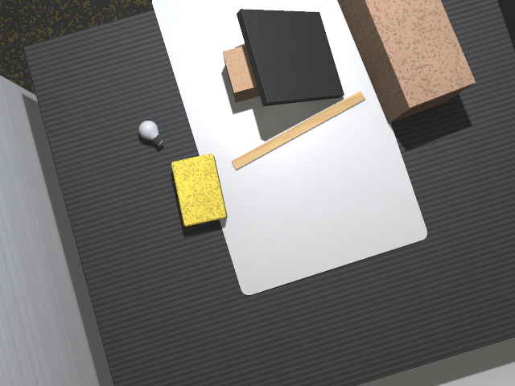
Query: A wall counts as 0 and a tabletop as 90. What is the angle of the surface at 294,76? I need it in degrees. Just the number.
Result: 58
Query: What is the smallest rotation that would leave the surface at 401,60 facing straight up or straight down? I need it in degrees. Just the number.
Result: 0
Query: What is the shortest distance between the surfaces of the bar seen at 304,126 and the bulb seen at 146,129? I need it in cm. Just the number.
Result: 12
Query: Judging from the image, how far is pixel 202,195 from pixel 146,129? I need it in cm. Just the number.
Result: 14
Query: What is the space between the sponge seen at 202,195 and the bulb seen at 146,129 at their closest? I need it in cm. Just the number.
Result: 4
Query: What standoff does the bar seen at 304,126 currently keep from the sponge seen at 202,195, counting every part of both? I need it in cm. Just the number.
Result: 3
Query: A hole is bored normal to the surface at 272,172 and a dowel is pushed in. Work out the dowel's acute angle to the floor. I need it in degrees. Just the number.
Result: 90
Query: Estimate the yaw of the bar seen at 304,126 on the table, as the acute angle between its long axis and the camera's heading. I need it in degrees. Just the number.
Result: 61
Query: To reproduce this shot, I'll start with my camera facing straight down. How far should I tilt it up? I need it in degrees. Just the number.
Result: 4
